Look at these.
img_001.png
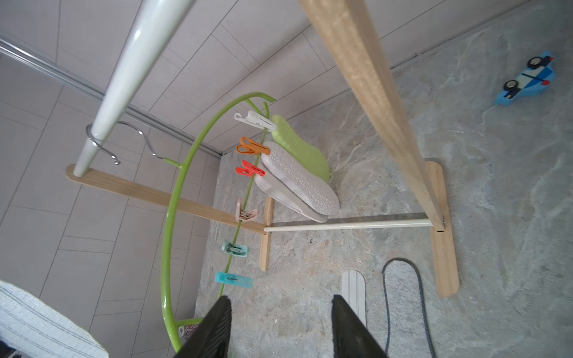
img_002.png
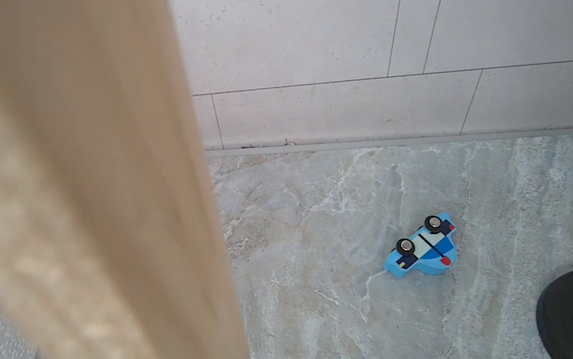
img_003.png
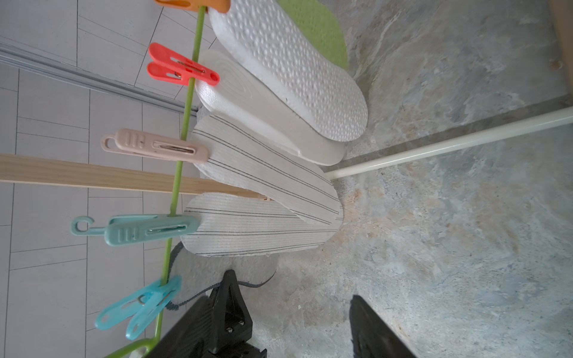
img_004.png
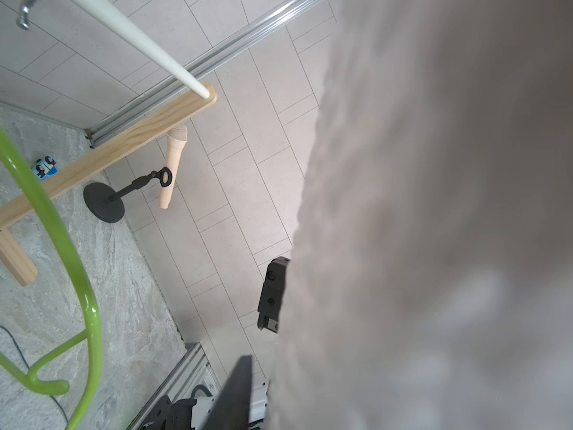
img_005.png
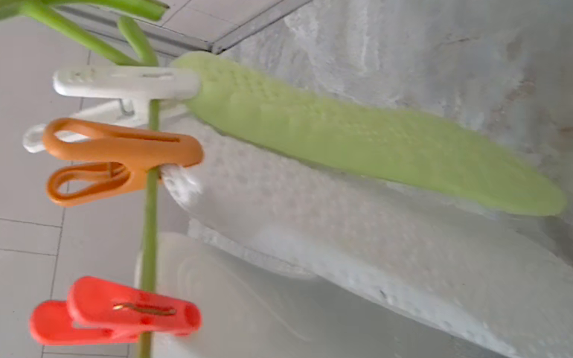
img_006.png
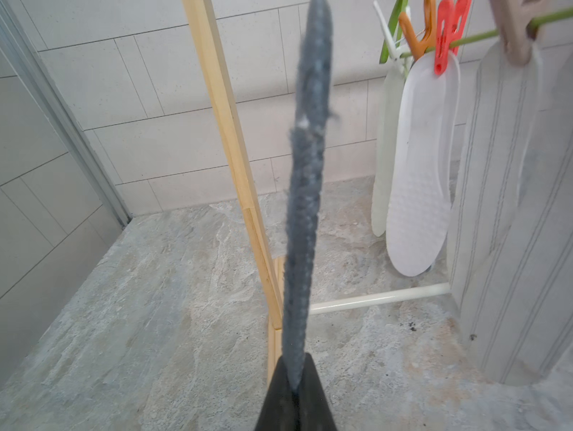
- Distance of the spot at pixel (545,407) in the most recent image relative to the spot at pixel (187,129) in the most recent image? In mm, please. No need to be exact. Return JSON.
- {"value_mm": 659}
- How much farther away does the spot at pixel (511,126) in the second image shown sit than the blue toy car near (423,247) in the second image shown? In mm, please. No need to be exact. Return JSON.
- {"value_mm": 132}
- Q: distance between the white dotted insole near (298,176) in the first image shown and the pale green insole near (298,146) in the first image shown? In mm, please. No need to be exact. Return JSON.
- {"value_mm": 70}
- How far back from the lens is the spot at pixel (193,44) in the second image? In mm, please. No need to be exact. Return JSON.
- {"value_mm": 430}
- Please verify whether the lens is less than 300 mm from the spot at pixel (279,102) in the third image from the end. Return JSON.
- {"value": false}
